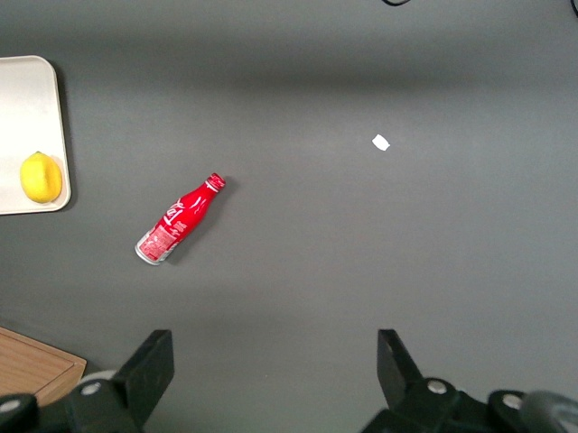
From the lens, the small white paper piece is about 58.0 cm away.
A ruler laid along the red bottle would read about 17.8 cm.
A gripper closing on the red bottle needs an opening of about 4.8 cm.
